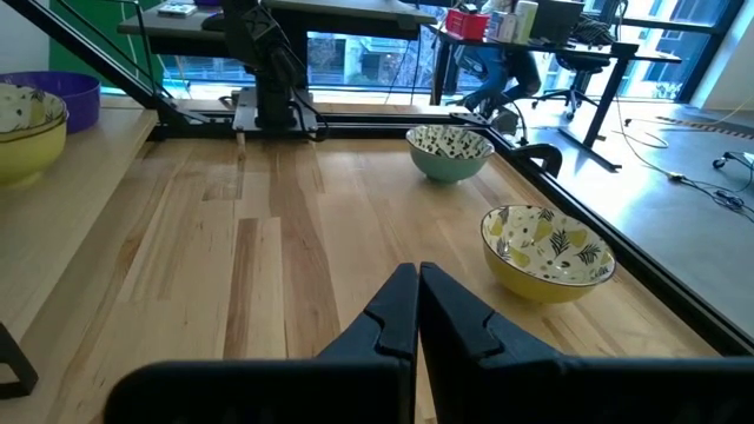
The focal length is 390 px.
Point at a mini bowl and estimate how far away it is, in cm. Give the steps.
Position in the image: (456, 164)
Endpoints: (411, 154), (491, 154)
Size in pixels = 491 - 411 = 80 px
Physical size ≈ 11.1 cm
Depth = focal length * physical size / size in pixels = 390 * 11.1 / 80 = 54.1 cm
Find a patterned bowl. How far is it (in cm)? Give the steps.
Position in the image: (550, 259)
Endpoints: (485, 254), (613, 254)
Size in pixels = 613 - 485 = 128 px
Physical size ≈ 11.9 cm
Depth = focal length * physical size / size in pixels = 390 * 11.9 / 128 = 36.3 cm
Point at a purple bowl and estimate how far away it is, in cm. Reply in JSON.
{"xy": [85, 92], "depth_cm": 43.4}
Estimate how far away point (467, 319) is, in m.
0.070
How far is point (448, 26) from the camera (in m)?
2.257
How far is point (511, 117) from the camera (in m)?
2.856
